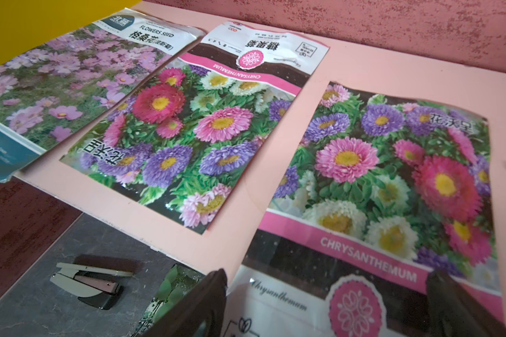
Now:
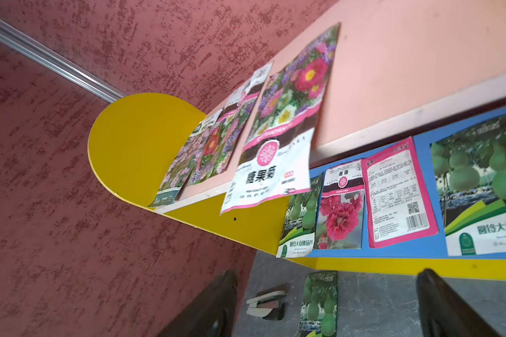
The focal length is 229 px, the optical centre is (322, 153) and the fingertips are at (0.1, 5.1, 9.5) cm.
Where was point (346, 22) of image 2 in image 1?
[497, 129]
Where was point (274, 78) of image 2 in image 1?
[341, 96]
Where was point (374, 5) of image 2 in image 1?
out of view
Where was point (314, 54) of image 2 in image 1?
[449, 143]
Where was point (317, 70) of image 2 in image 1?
[460, 190]
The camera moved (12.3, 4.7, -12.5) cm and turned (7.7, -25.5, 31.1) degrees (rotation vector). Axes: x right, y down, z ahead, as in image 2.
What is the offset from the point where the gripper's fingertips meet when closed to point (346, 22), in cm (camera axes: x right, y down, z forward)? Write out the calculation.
Same point in image 1: (497, 129)
Lens distortion: small
With the camera's turn undone = (497, 129) rotated by (-7.7, 25.5, -31.1) degrees = (674, -21)
Parallax in x = 674 - 346 = 328 px
Pixels from centre = 674 - 322 = 352 px
Depth = (focal length · move right - pixels from centre · move ahead) / parallax = (229 · 12.3 - 352 · (-12.5)) / 328 = (2816.7 - (-4400)) / 328 = 7216.7 / 328 = 22.0 cm
Right of the camera ≈ 2.3 cm
Down from the camera ≈ -11.7 cm
Offset = (right, down, depth) - fingertips = (2.3, -11.7, 22.0) - (0.1, 5.1, 9.5) = (2.2, -16.8, 12.5) cm
Between the fingers? no
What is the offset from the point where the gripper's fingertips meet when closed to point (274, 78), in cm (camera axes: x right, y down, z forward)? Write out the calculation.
Same point in image 1: (341, 96)
Lens distortion: small
With the camera's turn undone = (341, 96) rotated by (-7.7, 25.5, -31.1) degrees = (418, 92)
Parallax in x = 418 - 274 = 144 px
Pixels from centre = 418 - 322 = 96 px
Depth = (focal length · move right - pixels from centre · move ahead) / parallax = (229 · 12.3 - 96 · (-12.5)) / 144 = (2816.7 - (-1200)) / 144 = 4016.7 / 144 = 27.9 cm
Right of the camera ≈ -5.8 cm
Down from the camera ≈ -8.5 cm
Offset = (right, down, depth) - fingertips = (-5.8, -8.5, 27.9) - (0.1, 5.1, 9.5) = (-5.9, -13.6, 18.4) cm
Between the fingers? no
